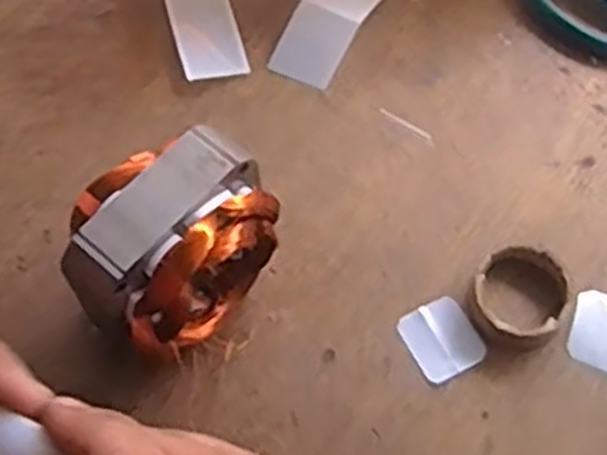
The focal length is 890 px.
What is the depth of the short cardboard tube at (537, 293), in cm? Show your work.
Edge pixels: (519, 245), (519, 352)
Actual size: about 4.6 cm
Size in the image = 352 - 245 = 107 px
Distance from the camera = focal length * actual size / size in the image = 890 * 4.6 / 107 = 38.3 cm
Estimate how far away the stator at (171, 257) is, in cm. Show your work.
Edge pixels: (243, 150), (99, 329)
Actual size: about 9.1 cm
Size in the image = sqrt((243 - 99)^2 + (329 - 150)^2) = 230 px
Distance from the camera = focal length * actual size / size in the image = 890 * 9.1 / 230 = 35.2 cm
